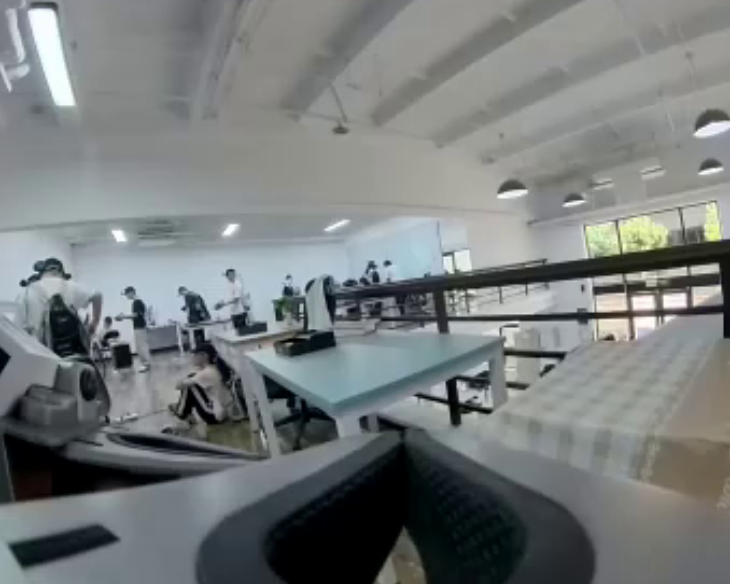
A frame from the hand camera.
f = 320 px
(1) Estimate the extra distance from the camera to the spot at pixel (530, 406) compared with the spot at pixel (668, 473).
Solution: 267 millimeters
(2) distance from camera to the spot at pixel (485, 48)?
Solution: 2936 millimeters
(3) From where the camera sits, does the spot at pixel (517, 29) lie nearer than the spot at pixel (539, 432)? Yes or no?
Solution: No
